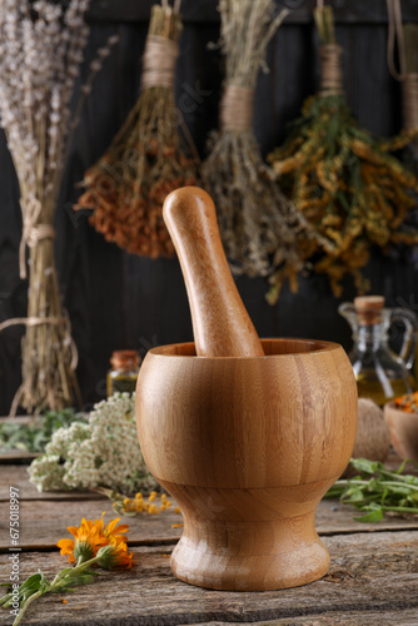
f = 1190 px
Operator: Let me check the distance from the small glass jar at [123, 372] to the wooden mortar at [242, 432]. (in millimetres) Just the number.
Robot: 381
Operator: Jaw opening for the wooden mortar (millimetres)? Just the number.
Robot: 109
Operator: Give me the range from the camera to the mortar bowl rim. (in millimetres) Just the number.
Robot: 707
Operator: Could you work out the distance between the orange calendula flower at [83, 541] and the dried flower bunch at [95, 452] (millimetres)? Just the number.
Robot: 156
Operator: Can you tell how far the wooden mortar is from the camera (millimetres)? Just the number.
Robot: 592
